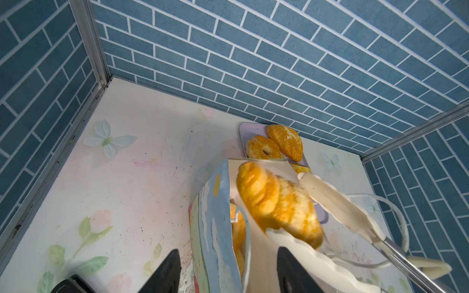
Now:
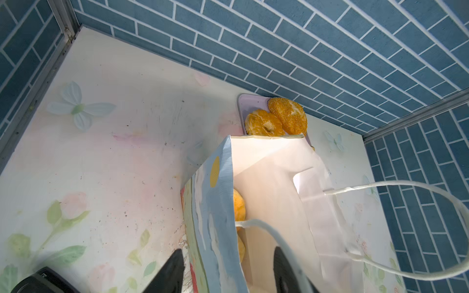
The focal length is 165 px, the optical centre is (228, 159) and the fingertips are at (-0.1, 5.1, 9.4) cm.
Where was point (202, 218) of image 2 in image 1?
[206, 224]
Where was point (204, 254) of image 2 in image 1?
[207, 256]
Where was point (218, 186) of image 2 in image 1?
[219, 194]
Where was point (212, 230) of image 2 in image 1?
[214, 230]
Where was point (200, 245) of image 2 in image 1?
[204, 249]
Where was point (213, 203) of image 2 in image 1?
[215, 208]
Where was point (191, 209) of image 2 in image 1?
[197, 220]
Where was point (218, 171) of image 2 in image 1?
[219, 184]
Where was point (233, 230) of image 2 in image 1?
[229, 225]
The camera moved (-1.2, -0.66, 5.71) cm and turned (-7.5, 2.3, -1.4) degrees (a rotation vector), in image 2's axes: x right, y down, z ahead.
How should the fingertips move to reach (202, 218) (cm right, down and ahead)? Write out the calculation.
Same point in image 1: (206, 224)
Lens distortion: small, but non-square pixels can throw off triangulation
Estimated depth ≈ 17.4 cm
Right of the camera ≈ -2.8 cm
Down from the camera ≈ 5.8 cm
From the fingertips = (right, down, depth) - fingertips = (-2.8, 5.8, 17.4) - (-0.1, 5.1, 9.4) = (-2.7, 0.7, 8.0) cm
Between the fingers? no
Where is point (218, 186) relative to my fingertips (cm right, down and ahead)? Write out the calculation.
Same point in image 1: (219, 194)
Lens distortion: small, but non-square pixels can throw off triangulation
Estimated depth ≈ 13.8 cm
Right of the camera ≈ -0.9 cm
Down from the camera ≈ 2.1 cm
From the fingertips = (right, down, depth) - fingertips = (-0.9, 2.1, 13.8) - (-0.1, 5.1, 9.4) = (-0.8, -3.0, 4.4) cm
Between the fingers? no
